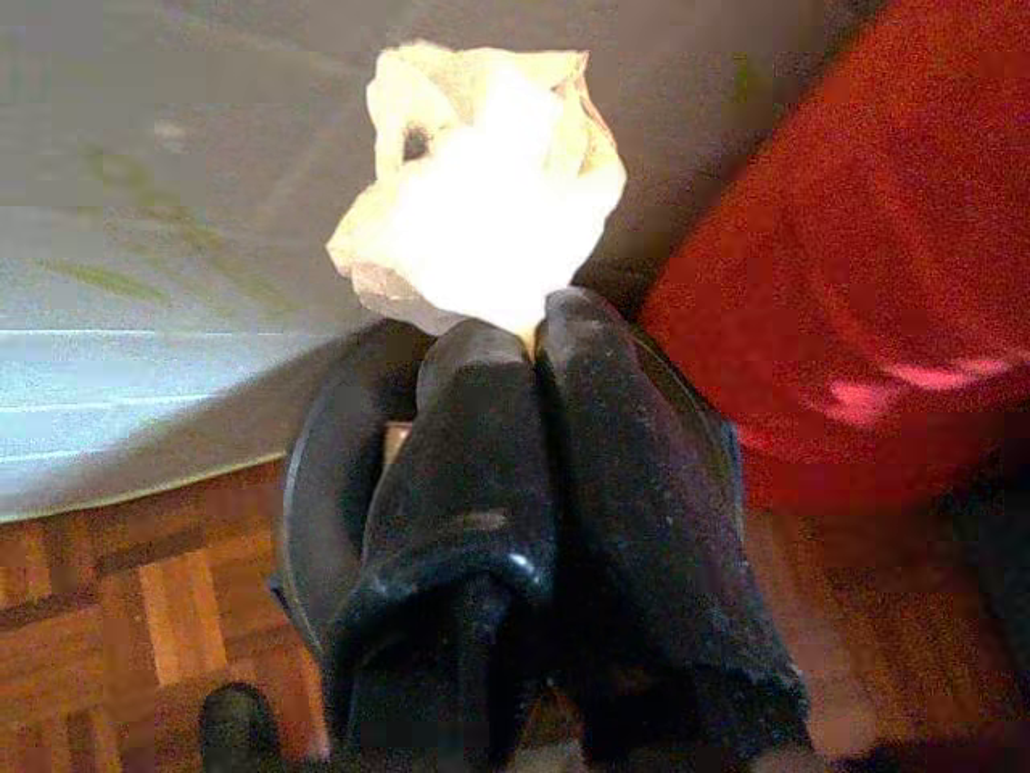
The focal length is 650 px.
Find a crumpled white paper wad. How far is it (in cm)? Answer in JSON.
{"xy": [478, 187], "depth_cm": 9.2}
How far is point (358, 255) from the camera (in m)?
0.091
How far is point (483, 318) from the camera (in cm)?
9.2
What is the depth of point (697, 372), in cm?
41.1
